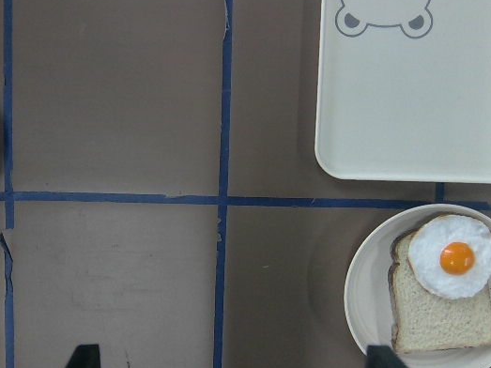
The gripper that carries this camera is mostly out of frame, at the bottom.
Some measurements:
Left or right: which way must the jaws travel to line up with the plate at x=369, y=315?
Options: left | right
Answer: right
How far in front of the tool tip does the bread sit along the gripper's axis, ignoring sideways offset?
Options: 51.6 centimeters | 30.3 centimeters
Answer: 30.3 centimeters
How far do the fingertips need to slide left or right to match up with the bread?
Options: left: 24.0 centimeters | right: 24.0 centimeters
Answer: right: 24.0 centimeters
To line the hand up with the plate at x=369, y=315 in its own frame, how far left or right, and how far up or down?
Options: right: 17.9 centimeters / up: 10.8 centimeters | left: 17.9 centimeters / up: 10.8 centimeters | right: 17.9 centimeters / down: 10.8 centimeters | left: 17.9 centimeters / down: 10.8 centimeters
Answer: right: 17.9 centimeters / down: 10.8 centimeters
